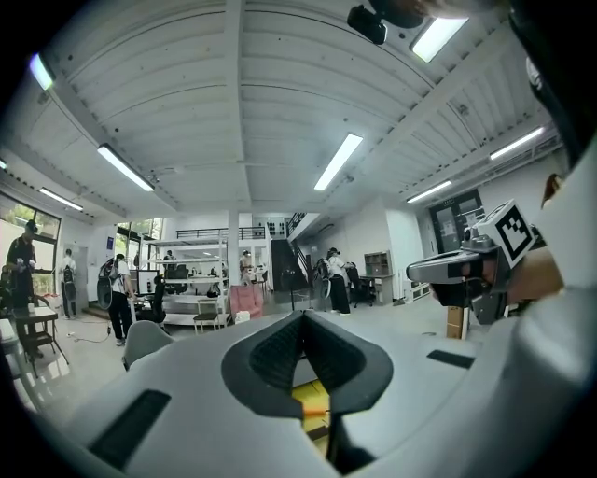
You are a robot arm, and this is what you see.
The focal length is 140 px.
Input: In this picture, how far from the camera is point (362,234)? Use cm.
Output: Point (362,234) sits about 415.3 centimetres away.
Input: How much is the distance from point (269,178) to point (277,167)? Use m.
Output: Close to 0.379 metres.
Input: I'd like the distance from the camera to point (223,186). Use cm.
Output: 258.8 centimetres or so.
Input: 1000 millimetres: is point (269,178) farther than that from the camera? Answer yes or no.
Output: Yes
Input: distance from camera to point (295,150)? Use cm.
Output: Close to 194.5 centimetres.
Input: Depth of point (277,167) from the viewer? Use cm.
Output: 230.1 centimetres from the camera.
